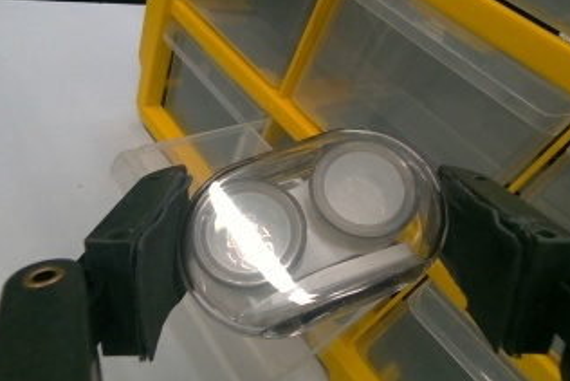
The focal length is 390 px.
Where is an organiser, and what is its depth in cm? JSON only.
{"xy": [403, 78], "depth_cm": 17.6}
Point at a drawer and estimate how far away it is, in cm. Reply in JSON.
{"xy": [208, 105], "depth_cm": 28.3}
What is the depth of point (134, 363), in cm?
20.9
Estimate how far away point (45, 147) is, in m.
0.29
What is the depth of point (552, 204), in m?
0.14
